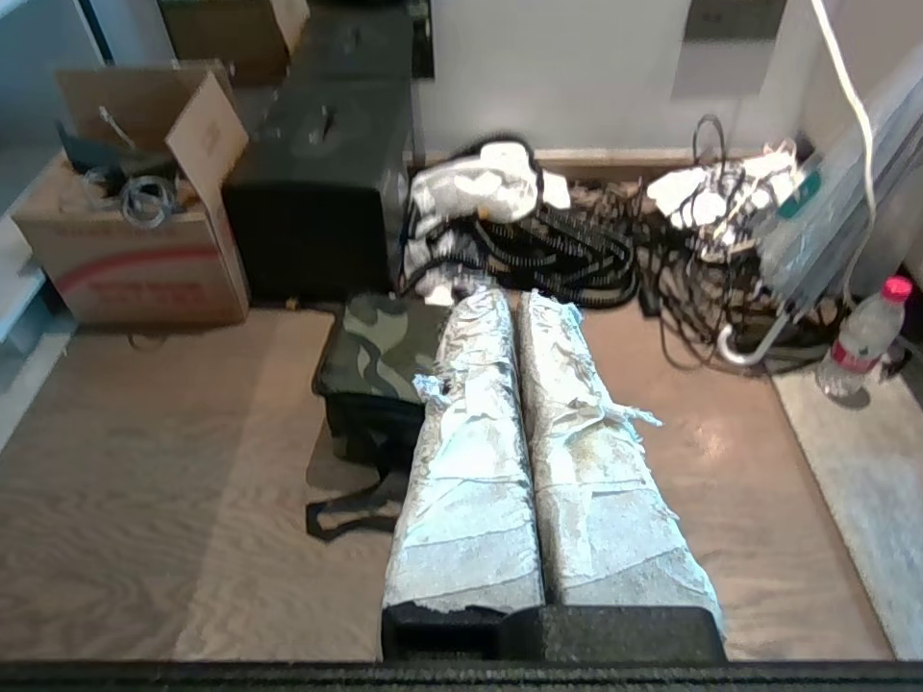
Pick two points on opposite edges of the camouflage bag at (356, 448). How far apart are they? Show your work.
True size ≈ 33.2 cm
Edge pixels: (334, 539), (393, 298)
Size in pixels = sqrt((393 - 334)^2 + (539 - 298)^2) = 248 px
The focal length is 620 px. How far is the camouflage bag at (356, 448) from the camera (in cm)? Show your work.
Depth = focal length * true size / size in pixels = 620 * 33.2 / 248 = 83.0 cm
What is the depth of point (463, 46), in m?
1.18
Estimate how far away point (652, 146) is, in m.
1.33
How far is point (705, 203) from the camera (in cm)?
119.2
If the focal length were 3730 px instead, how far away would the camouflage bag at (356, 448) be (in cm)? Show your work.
Depth = focal length * true size / size in pixels = 3730 * 33.2 / 248 = 499.3 cm
